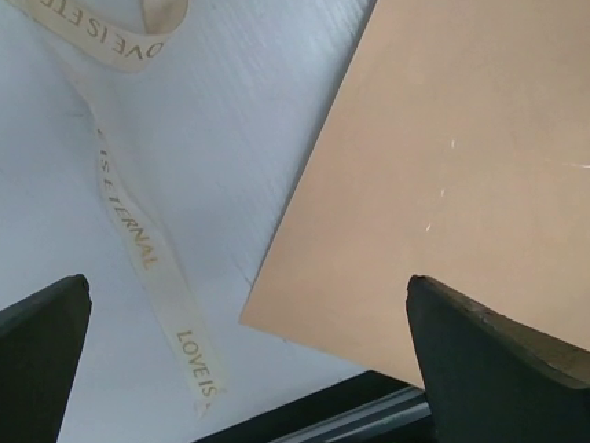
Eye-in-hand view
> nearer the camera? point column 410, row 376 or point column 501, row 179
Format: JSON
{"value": "point column 501, row 179"}
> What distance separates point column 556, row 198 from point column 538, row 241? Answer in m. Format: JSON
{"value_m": 0.025}
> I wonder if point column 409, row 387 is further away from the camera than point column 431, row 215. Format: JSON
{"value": true}
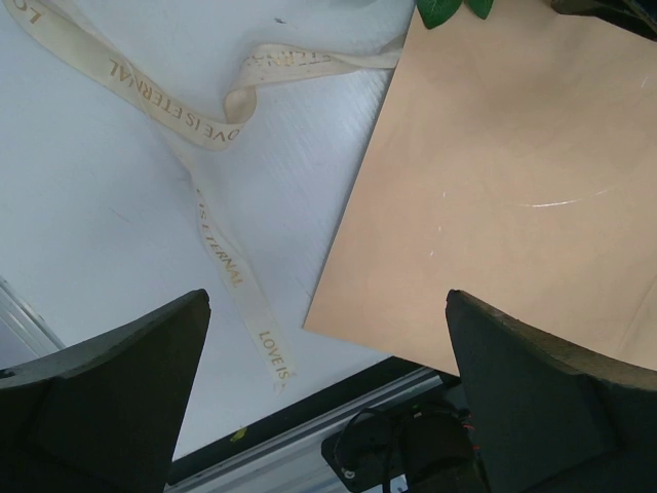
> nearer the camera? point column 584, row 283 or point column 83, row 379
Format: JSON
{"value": "point column 83, row 379"}
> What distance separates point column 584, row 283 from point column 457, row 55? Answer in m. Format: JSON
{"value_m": 0.213}
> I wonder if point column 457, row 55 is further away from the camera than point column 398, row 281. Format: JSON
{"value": false}
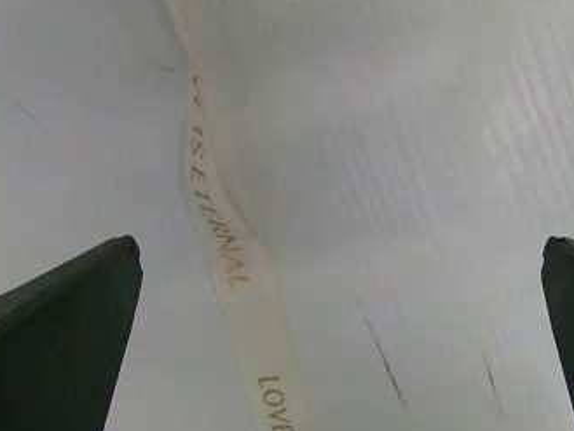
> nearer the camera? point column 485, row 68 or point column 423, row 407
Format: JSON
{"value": "point column 485, row 68"}
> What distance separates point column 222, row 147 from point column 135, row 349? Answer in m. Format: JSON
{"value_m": 0.106}
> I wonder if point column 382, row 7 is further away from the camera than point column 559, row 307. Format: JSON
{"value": true}
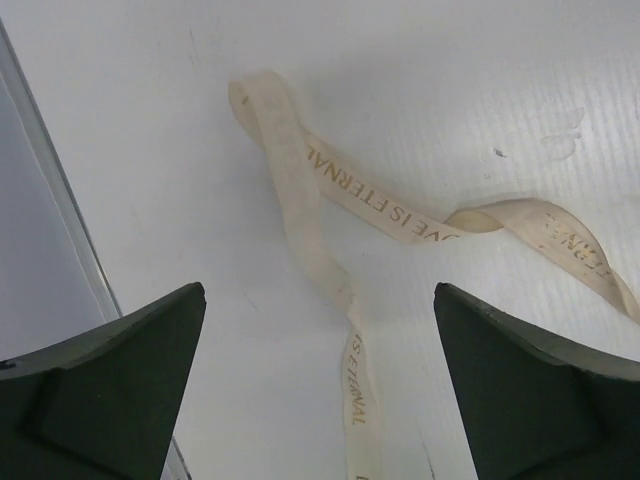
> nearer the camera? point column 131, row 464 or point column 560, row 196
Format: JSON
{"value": "point column 131, row 464"}
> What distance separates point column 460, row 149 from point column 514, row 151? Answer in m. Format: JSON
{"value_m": 0.028}
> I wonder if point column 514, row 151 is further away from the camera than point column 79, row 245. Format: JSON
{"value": false}
